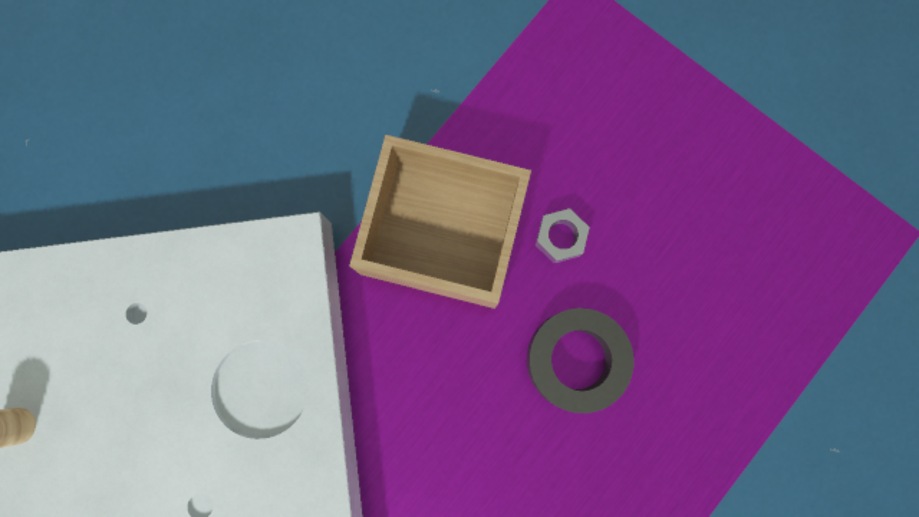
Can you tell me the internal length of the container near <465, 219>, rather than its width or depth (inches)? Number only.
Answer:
3
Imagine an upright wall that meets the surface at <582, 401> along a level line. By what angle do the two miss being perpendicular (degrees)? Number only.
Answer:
0
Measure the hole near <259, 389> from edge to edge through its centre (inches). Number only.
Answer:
2
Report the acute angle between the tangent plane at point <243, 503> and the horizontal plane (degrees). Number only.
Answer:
0
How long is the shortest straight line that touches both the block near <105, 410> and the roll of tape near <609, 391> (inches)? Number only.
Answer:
4
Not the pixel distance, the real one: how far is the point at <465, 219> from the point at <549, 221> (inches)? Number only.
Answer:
2
